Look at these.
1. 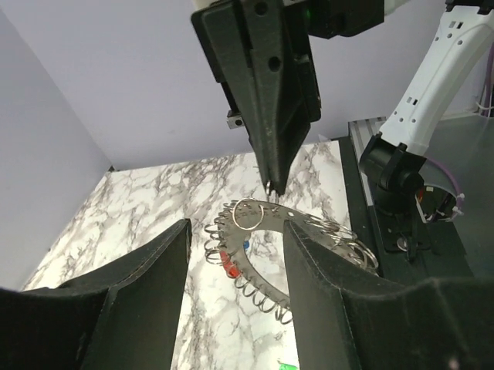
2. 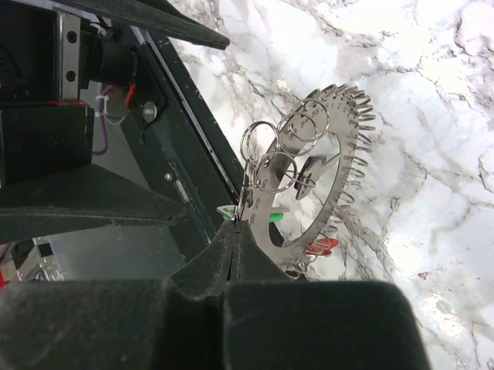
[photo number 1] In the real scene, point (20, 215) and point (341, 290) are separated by 82.2 cm, point to point.
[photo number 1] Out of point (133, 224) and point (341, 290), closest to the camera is point (341, 290).
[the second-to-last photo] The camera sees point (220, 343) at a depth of 45.9 cm.
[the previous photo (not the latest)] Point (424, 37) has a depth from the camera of 62.8 cm.
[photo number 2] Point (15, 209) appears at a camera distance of 13.3 cm.
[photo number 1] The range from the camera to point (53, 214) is 76.3 cm.
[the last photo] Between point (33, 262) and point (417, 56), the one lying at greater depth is point (33, 262).
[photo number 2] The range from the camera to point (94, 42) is 39.1 cm.
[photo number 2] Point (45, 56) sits 15.2 cm from the camera.
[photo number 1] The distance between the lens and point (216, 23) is 19.2 cm.
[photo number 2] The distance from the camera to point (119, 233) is 52.8 cm.
